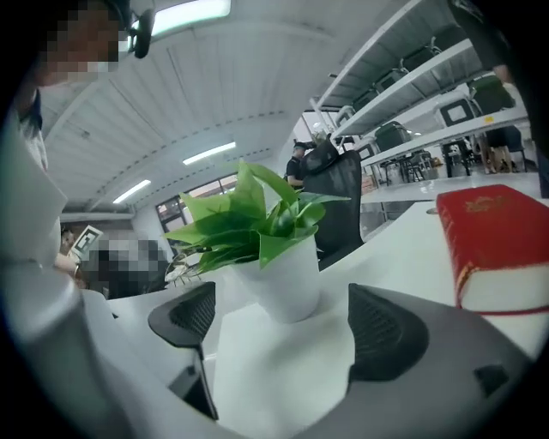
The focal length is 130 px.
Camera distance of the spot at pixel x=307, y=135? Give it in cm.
532 centimetres

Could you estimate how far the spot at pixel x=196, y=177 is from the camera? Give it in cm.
422 centimetres

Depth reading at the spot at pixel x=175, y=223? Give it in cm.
436 centimetres

